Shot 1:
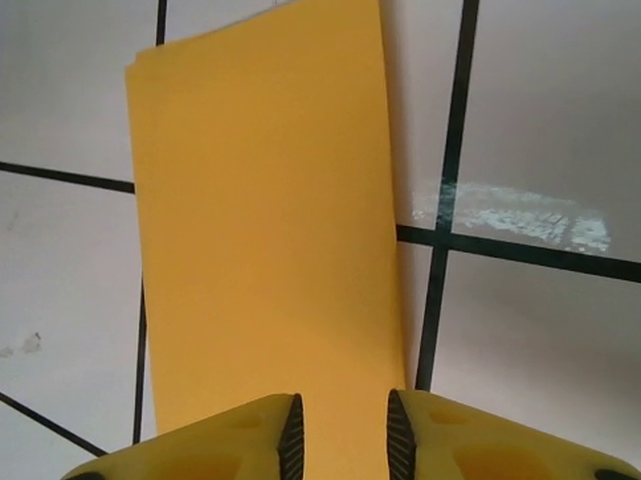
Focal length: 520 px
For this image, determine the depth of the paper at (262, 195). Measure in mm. approximately 149mm
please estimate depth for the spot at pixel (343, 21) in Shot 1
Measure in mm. approximately 131mm
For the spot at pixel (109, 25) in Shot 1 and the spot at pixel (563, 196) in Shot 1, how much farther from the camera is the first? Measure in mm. approximately 71mm
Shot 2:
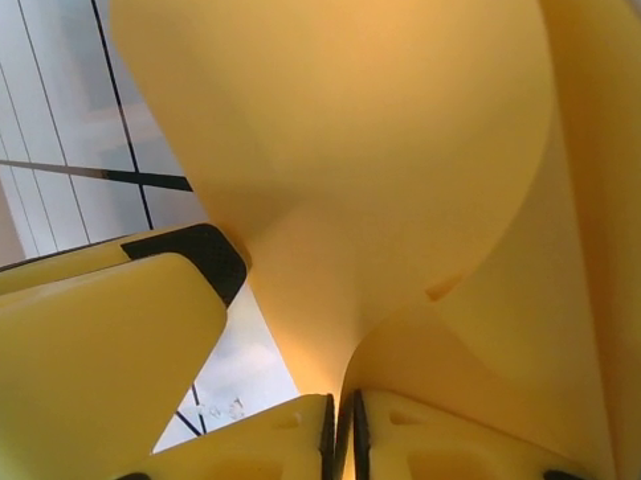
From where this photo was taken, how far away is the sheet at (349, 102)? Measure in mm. approximately 76mm
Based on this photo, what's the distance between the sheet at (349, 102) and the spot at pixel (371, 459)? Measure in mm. approximately 49mm
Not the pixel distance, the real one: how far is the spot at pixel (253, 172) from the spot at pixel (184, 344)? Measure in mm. approximately 39mm
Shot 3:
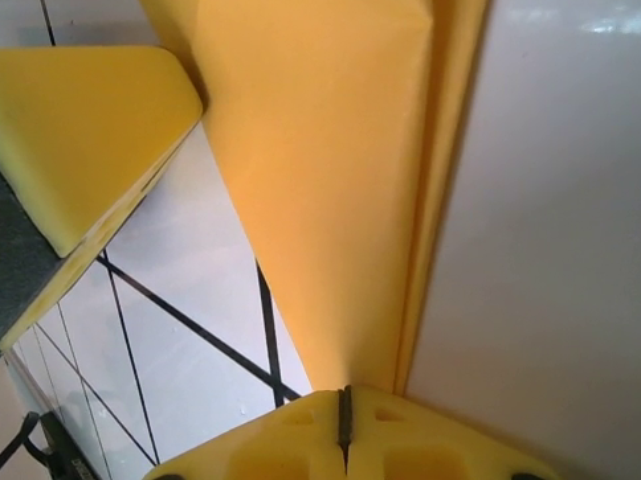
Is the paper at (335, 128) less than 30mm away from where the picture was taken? no
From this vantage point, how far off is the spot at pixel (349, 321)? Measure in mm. approximately 90mm
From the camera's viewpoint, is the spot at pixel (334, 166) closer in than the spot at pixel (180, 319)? yes
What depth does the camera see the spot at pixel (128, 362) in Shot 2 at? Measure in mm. approximately 74mm
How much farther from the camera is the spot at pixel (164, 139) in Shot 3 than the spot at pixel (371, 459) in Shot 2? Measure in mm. 30mm
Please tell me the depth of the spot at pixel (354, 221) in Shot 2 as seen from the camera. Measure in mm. approximately 84mm
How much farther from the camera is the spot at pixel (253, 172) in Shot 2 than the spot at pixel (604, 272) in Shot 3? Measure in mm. 49mm
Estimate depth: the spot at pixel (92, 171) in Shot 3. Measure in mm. approximately 87mm
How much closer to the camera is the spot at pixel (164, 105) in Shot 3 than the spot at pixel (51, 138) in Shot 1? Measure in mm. 103mm
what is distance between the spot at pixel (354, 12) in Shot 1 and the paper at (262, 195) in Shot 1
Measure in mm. approximately 54mm
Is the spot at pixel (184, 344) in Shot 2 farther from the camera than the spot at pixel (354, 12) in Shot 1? no
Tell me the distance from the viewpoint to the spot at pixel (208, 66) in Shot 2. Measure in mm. approximately 105mm
